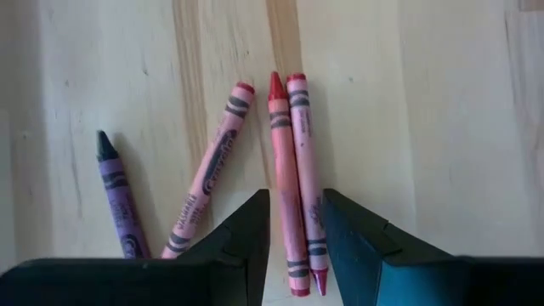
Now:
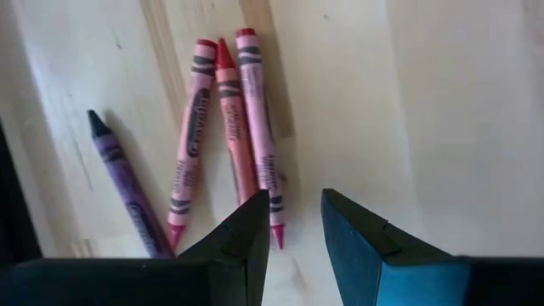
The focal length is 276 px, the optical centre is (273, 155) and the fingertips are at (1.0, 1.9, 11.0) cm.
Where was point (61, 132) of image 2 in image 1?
[60, 150]
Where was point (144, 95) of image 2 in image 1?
[161, 124]
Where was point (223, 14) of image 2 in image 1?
[256, 61]
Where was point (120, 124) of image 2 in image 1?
[129, 150]
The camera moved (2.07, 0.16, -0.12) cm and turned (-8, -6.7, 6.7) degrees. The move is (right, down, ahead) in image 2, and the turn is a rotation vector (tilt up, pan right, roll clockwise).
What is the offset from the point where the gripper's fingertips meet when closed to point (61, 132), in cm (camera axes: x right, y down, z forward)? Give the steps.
Same point in image 1: (60, 150)
Lens distortion: small
Corrected for the turn = (60, 150) rotated by (8, 6.7, -6.7) degrees = (105, 135)
Disparity in x = 105 - 61 = 44 px
Pixels from centre = 105 - 273 = -168 px
Depth = (focal length * move right - pixels from centre * move ahead) / disparity = (276 * 2.07 - (-168) * (-0.12)) / 44 = (571.32 - 20.16) / 44 = 551.16 / 44 = 12.5 cm
Right of the camera = (x - centre x) * depth / focal length = (61 - 273) * 12.5 / 276 = -9.6 cm
Down from the camera = (y - centre y) * depth / focal length = (132 - 155) * 12.5 / 276 = -1.0 cm
From the fingertips = (right, down, depth) - fingertips = (-9.6, -1.0, 12.5) - (1.0, 1.9, 11.0) = (-10.6, -2.9, 1.5) cm
Is that point where the fingertips would close? no
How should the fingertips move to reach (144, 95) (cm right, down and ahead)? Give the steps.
Same point in image 1: (161, 124)
Lens distortion: small
Corrected for the turn = (161, 124) rotated by (8, 6.7, -6.7) degrees = (190, 98)
Disparity in x = 190 - 144 = 46 px
Pixels from centre = 190 - 273 = -83 px
Depth = (focal length * move right - pixels from centre * move ahead) / disparity = (276 * 2.07 - (-83) * (-0.12)) / 46 = (571.32 - 9.96) / 46 = 561.36 / 46 = 12.2 cm
Right of the camera = (x - centre x) * depth / focal length = (144 - 273) * 12.2 / 276 = -5.7 cm
Down from the camera = (y - centre y) * depth / focal length = (95 - 155) * 12.2 / 276 = -2.7 cm
From the fingertips = (right, down, depth) - fingertips = (-5.7, -2.7, 12.2) - (1.0, 1.9, 11.0) = (-6.7, -4.6, 1.2) cm
Is that point where the fingertips would close? no
